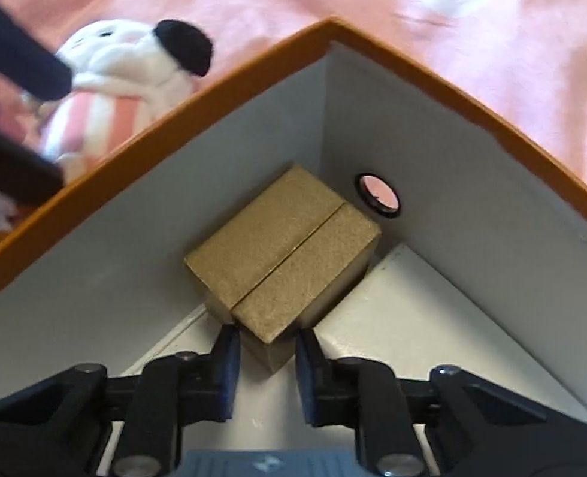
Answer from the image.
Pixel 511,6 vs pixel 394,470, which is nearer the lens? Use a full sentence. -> The nearer to the camera, of pixel 511,6 and pixel 394,470, is pixel 394,470.
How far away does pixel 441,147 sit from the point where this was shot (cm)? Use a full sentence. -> The z-distance from the camera to pixel 441,147 is 13.6 cm.
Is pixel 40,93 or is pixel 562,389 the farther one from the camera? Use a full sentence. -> Between pixel 40,93 and pixel 562,389, the one lying at greater depth is pixel 562,389.
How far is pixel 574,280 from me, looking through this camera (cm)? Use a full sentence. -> The camera sees pixel 574,280 at a depth of 12.4 cm.
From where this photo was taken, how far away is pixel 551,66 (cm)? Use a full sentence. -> By my estimate, pixel 551,66 is 21.6 cm from the camera.
